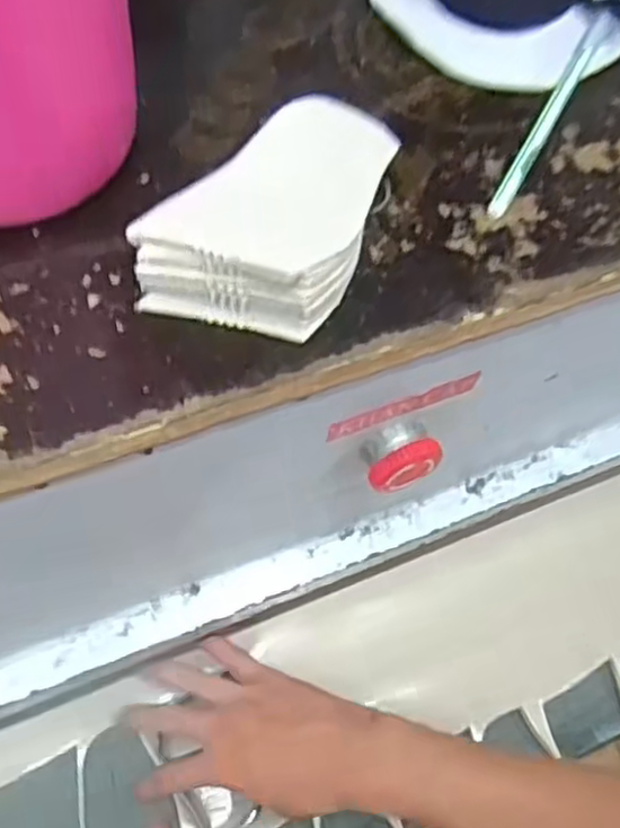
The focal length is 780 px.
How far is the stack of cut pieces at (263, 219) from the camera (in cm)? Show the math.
Endpoints: (308, 95), (223, 327)
Physical size: about 9.7 cm
Size in the image = sqrt((308 - 223)^2 + (327 - 95)^2) = 247 px
Distance = focal length * physical size / size in the image = 780 * 9.7 / 247 = 30.6 cm
